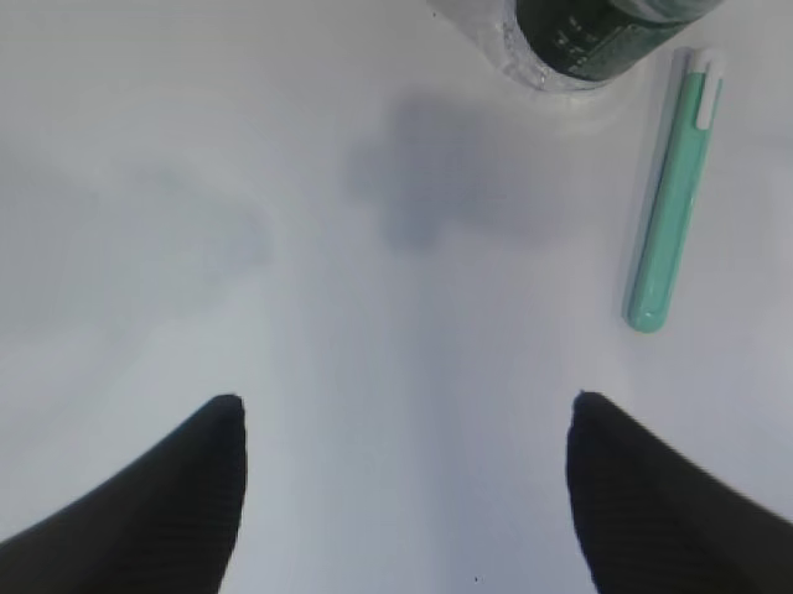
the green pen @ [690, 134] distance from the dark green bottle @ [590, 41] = 9 cm
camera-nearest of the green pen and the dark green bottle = the dark green bottle
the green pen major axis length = 13 cm
